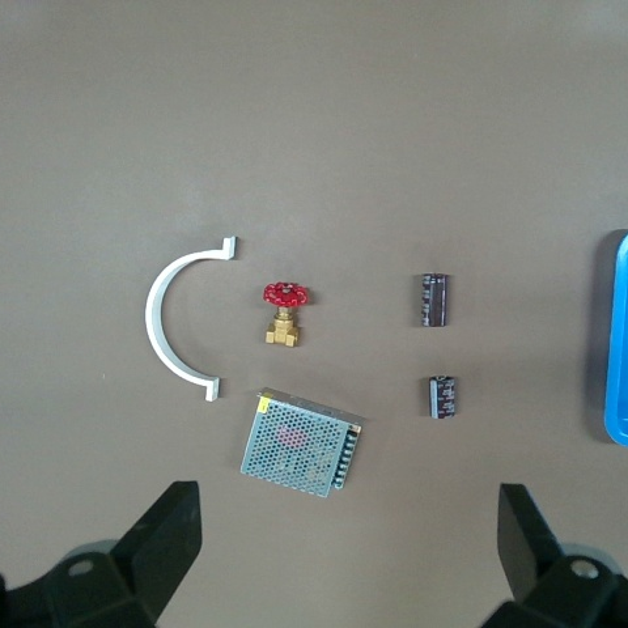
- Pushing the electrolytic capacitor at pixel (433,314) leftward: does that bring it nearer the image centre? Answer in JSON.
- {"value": "yes"}
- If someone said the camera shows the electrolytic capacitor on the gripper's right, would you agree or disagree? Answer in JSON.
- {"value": "agree"}
